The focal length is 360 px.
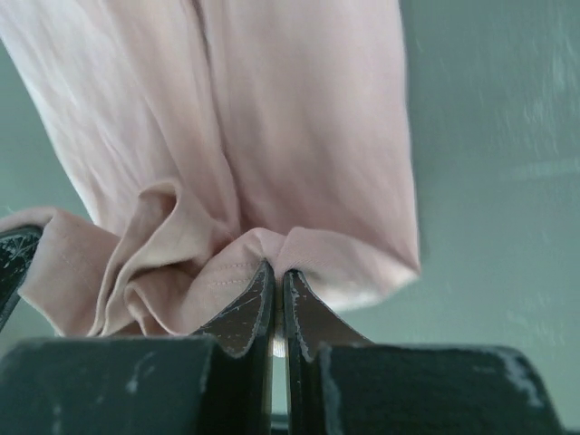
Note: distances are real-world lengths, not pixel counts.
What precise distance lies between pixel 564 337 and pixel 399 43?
0.19 meters

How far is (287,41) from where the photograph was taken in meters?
0.17

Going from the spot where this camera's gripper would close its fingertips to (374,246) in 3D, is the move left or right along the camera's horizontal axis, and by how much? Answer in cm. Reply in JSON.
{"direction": "right", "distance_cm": 5.0}

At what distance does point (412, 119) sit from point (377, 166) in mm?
29

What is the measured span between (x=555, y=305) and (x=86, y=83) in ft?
0.99

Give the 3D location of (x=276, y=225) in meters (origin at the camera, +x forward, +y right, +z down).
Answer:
(0.206, -0.008, 0.003)

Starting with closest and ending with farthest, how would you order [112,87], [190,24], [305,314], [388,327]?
1. [305,314]
2. [190,24]
3. [112,87]
4. [388,327]

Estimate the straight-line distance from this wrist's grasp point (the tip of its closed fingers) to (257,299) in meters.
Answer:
0.05

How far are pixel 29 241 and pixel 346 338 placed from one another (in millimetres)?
146

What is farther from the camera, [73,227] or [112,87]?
[112,87]

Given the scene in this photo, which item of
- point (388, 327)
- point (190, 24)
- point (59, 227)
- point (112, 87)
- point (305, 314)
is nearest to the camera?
point (305, 314)

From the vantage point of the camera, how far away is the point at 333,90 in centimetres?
17.3

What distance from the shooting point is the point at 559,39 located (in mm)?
148

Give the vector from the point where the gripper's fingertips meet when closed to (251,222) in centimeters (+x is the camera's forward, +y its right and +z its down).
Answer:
(5.9, -1.9, -1.9)

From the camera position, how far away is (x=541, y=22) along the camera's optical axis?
14.7 cm

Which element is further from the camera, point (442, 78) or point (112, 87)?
point (112, 87)

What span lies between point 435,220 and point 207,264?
0.12m

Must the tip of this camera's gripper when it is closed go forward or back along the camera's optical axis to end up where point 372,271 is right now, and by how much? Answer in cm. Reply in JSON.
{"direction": "forward", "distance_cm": 4.0}

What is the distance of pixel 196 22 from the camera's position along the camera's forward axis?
0.18 metres

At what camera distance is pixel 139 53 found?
192 mm

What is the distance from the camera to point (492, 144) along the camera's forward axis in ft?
0.56

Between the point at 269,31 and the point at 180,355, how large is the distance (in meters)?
0.17

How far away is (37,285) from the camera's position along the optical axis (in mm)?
145

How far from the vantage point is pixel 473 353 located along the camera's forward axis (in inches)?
1.30

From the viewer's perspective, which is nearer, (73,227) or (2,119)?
(73,227)

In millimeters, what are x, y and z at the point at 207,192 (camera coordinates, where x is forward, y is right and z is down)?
(204, -47, -16)

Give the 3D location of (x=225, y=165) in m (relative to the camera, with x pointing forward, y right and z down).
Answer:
(0.202, -0.037, -0.031)
